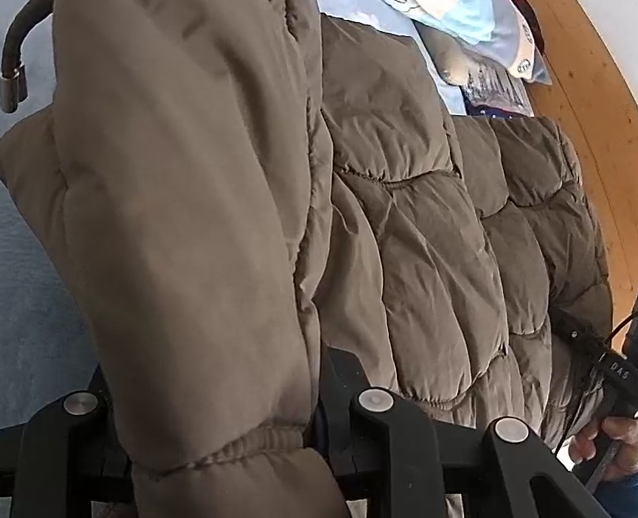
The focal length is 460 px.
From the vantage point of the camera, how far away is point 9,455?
61 millimetres

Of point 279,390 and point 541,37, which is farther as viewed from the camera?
point 541,37

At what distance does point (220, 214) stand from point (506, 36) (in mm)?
962

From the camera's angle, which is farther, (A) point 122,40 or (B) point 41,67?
(B) point 41,67

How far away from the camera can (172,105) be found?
0.065 meters

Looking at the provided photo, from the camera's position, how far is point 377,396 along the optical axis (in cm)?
8.2

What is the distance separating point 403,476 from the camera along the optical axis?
6.2cm

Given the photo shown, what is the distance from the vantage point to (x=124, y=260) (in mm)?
59

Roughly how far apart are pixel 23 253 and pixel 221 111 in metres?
0.144

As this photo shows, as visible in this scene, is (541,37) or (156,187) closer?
(156,187)

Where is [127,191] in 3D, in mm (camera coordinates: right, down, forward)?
(-27, -9, 59)

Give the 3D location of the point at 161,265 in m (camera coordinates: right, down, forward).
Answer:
(-0.022, 0.001, 0.061)

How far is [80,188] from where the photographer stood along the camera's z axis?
58 mm

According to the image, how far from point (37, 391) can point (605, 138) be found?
1.293 metres

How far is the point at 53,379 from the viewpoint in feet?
0.530

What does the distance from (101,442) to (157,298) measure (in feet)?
0.105

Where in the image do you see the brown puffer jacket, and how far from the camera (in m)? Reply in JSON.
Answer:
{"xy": [203, 163], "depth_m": 0.068}

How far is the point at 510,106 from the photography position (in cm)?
95.5

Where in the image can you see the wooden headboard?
(623, 163)
